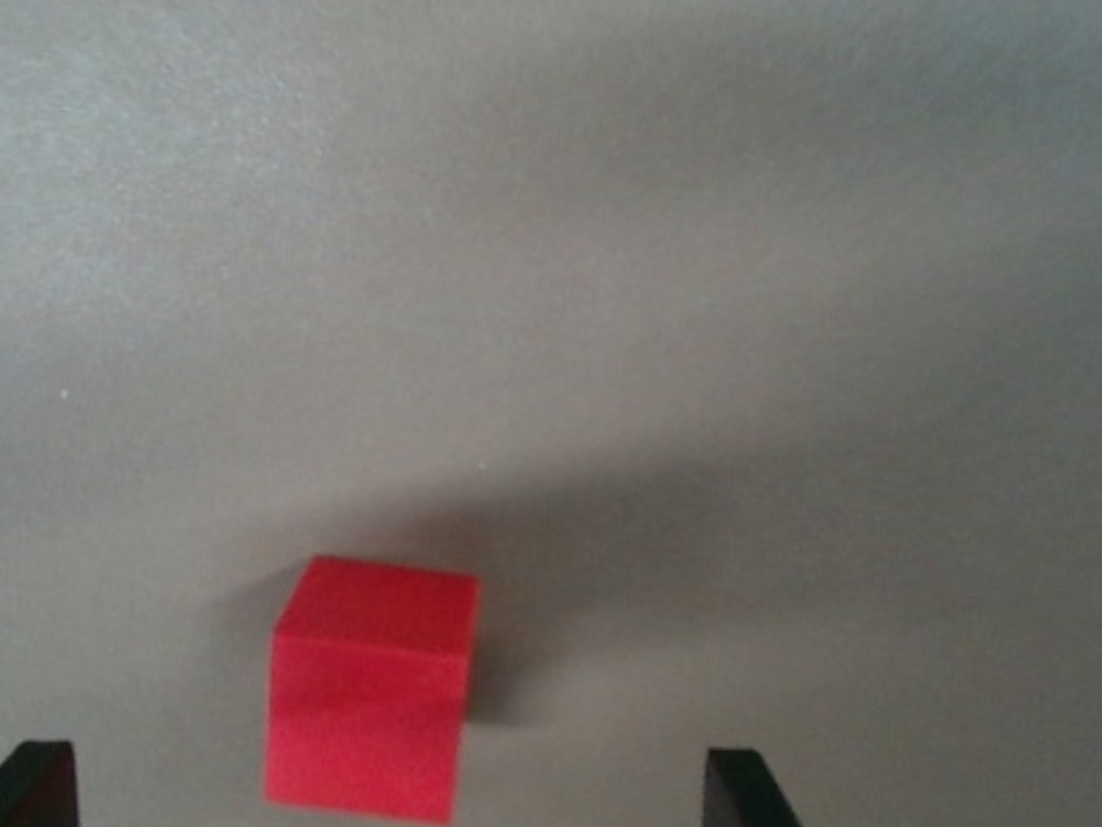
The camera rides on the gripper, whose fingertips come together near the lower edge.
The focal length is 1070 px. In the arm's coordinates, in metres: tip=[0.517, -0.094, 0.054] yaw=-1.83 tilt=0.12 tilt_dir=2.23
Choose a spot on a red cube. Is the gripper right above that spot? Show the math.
Red cube: pixel (375, 641)
Where the gripper would land: (415, 720)
Offset right in the image ~ -0.007 m
Offset up in the image ~ 0.015 m
Image right, in the arm's axes = (cos(yaw), sin(yaw)) = (cos(-1.83), sin(-1.83)) = (-0.256, -0.967)
Image up, in the arm's axes = (-sin(yaw), cos(yaw)) = (0.967, -0.256)
Move = offset right * image right + offset up * image up = -0.007 * (-0.256, -0.967) + 0.015 * (0.967, -0.256) = (0.016, 0.003) m
New position = tip + move = (0.517, -0.094) + (0.016, 0.003) = (0.533, -0.091) m
Length of the move = sqrt(0.016**2 + 0.003**2) = 0.016 m
Lined up (within 0.02 m)? 0.016 < 0.02, so yes
